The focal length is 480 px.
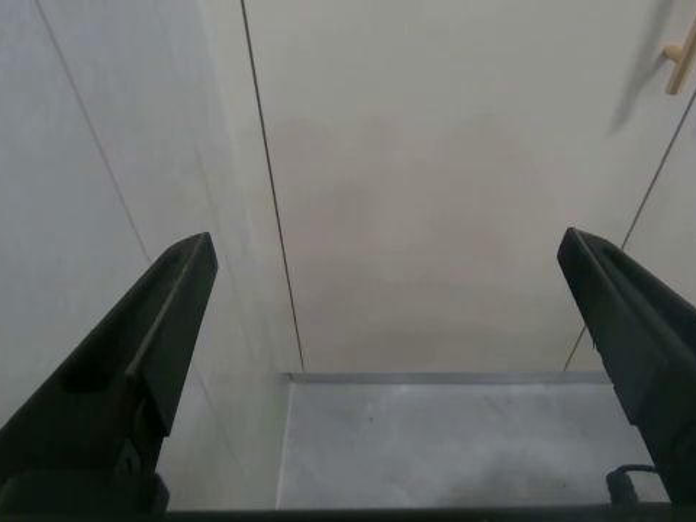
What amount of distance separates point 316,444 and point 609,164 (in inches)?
22.01

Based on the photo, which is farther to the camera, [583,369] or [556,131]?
[583,369]

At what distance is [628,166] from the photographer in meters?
0.453

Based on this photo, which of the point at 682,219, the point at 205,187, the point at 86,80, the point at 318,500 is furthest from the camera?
the point at 318,500

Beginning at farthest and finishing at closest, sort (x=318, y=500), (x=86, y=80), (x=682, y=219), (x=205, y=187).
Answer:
(x=318, y=500) → (x=682, y=219) → (x=205, y=187) → (x=86, y=80)

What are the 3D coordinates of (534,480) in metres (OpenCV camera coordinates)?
(0.279, 0.329, 0.694)

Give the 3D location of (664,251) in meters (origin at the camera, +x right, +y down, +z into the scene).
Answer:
(0.360, -0.011, 0.526)

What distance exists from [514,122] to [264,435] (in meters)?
0.456

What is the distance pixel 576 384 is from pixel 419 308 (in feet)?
1.302

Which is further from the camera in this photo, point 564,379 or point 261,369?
point 564,379

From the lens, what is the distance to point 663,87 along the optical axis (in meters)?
0.402

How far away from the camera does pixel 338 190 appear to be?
467 mm

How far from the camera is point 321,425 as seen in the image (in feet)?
2.465

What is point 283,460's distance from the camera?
2.339 feet

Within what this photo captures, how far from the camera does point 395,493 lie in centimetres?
68.3

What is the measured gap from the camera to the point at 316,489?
686 mm

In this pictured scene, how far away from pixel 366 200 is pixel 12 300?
13.68 inches

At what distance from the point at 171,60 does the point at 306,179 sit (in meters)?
0.185

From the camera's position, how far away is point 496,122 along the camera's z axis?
16.55 inches

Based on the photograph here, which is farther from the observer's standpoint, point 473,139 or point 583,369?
point 583,369

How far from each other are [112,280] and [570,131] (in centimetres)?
39.6

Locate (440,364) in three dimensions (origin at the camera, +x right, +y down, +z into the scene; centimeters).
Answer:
(13.0, 14.7, 66.8)

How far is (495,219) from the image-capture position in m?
0.494
